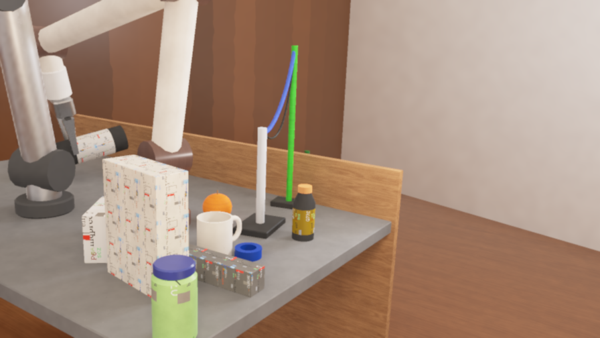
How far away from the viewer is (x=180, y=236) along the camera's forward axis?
0.829 metres

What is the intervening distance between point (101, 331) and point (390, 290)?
2.497 ft

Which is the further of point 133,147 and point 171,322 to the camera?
point 133,147

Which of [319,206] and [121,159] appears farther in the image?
[319,206]

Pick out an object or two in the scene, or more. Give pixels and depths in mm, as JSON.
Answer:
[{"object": "mug", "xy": [217, 231], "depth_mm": 969}, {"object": "bottle", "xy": [303, 214], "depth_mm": 1087}, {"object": "box", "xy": [143, 216], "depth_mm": 811}]

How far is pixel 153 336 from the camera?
707 mm

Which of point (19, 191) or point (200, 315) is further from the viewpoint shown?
point (19, 191)

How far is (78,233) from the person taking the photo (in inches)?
43.11

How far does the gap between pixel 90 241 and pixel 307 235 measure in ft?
1.400

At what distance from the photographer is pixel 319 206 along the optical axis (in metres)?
1.351

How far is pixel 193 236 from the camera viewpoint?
1104 millimetres

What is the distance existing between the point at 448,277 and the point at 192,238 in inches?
76.56

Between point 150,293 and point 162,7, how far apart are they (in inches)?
22.30

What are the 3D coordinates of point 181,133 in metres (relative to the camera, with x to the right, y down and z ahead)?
(-0.253, -0.075, 1.099)

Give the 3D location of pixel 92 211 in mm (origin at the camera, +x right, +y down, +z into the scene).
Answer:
(-384, 79, 954)

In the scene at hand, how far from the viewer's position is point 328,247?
3.523 feet

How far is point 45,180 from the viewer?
115.1 cm

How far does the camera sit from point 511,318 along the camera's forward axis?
230.4 cm
